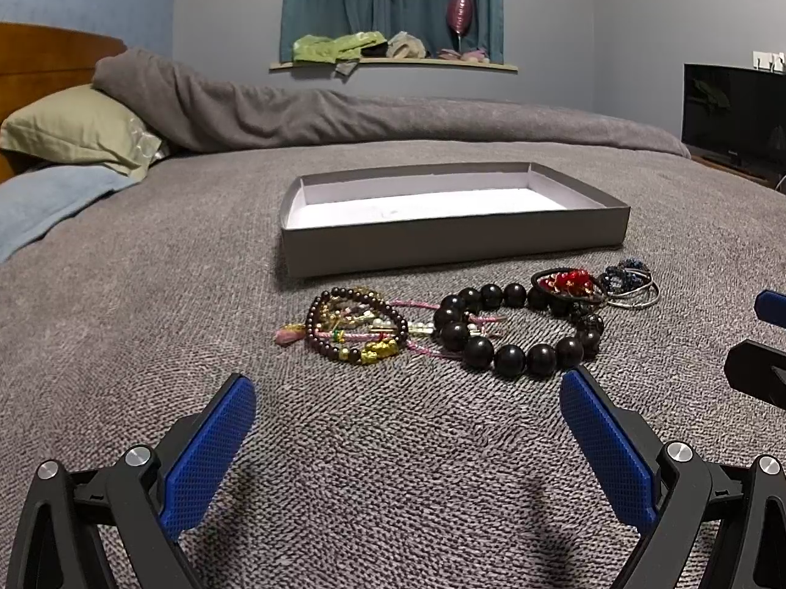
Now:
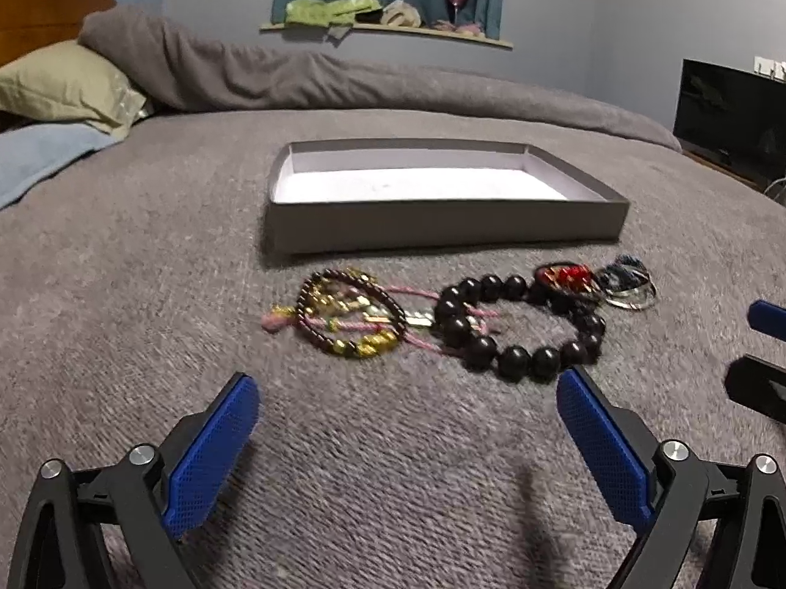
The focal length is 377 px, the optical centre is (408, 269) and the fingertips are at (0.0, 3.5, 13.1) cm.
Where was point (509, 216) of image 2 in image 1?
[510, 229]
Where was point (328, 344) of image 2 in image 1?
[334, 352]
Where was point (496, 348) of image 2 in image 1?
[492, 349]
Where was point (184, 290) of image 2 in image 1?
[203, 313]
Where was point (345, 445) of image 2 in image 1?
[348, 441]
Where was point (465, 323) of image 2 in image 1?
[463, 328]
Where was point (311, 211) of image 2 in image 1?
[320, 235]
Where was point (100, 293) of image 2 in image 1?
[124, 318]
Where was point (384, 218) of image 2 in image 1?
[388, 239]
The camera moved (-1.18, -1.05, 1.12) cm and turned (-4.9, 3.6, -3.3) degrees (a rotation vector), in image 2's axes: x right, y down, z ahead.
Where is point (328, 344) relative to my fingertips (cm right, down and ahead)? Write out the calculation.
In image 1: (334, 352)
Lens distortion: small
Corrected for the turn = (334, 352) rotated by (4.9, -3.6, 3.3) degrees = (307, 315)
Shift in y = 315 - 344 = -29 px
Pixels from centre = 315 - 269 = 46 px
Depth = (focal length × move down - pixels from centre × move ahead) / shift = (377 × (-1.05) - 46 × 1.12) / (-29) = (-395.85 - 51.52) / (-29) = -447.37 / (-29) = 15.4 cm
Right of the camera ≈ -3.4 cm
Down from the camera ≈ 3.2 cm
From the fingertips = (right, down, depth) - fingertips = (-3.4, 3.2, 15.4) - (0.0, 3.5, 13.1) = (-3.4, -0.3, 2.3) cm
If I closed now, would that point be between the fingertips? no
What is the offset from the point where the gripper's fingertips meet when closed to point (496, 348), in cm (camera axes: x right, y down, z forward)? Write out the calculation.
In image 1: (492, 349)
Lens distortion: small
Corrected for the turn = (492, 349) rotated by (4.9, -3.6, 3.3) degrees = (463, 319)
Shift in x = 463 - 496 = -33 px
Pixels from centre = 463 - 408 = 55 px
Depth = (focal length × move right - pixels from centre × move ahead) / shift = (377 × (-1.18) - 55 × 1.12) / (-33) = (-444.86 - 61.6) / (-33) = -506.46 / (-33) = 15.3 cm
Right of the camera ≈ 3.7 cm
Down from the camera ≈ 3.4 cm
From the fingertips = (right, down, depth) - fingertips = (3.7, 3.4, 15.3) - (0.0, 3.5, 13.1) = (3.7, -0.1, 2.2) cm
If I closed now, would that point be between the fingertips? no
